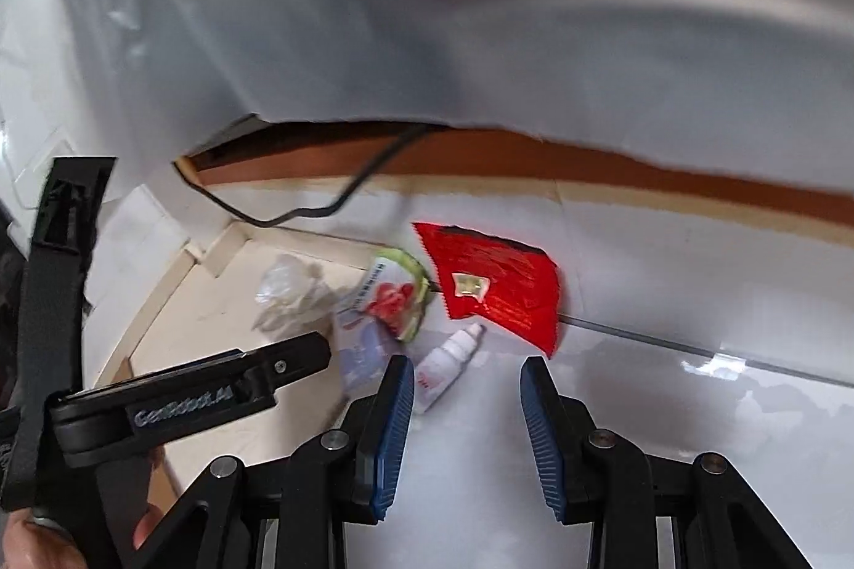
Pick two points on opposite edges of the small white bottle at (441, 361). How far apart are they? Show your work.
True size ≈ 3.2 cm
Edge pixels: (431, 351), (458, 377)
Apparent size = √((458 − 431)² + (377 − 351)²) = 37 px
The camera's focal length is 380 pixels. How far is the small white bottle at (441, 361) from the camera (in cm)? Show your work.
Depth = focal length × true size ÷ apparent size = 380 × 3.2 ÷ 37 = 32.9 cm
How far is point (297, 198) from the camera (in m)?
0.395
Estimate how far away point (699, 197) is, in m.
0.171
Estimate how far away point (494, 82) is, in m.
0.146
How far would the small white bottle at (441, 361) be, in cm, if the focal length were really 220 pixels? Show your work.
Depth = focal length × true size ÷ apparent size = 220 × 3.2 ÷ 37 = 19.0 cm
